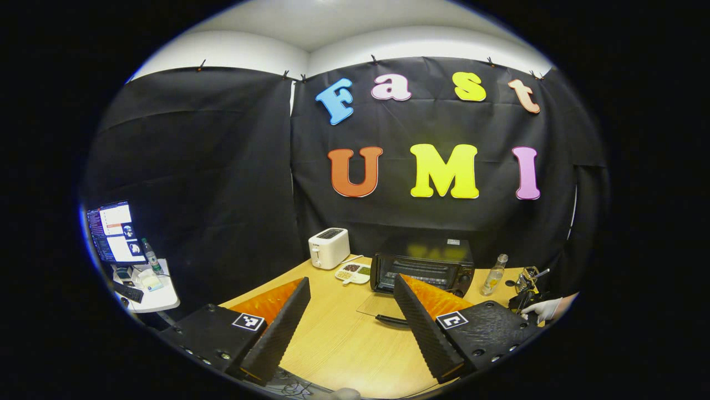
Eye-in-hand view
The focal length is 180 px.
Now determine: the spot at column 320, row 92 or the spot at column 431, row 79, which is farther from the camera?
spot at column 320, row 92
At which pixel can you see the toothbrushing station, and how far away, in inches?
Can't see any toothbrushing station.
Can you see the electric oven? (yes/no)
Yes.
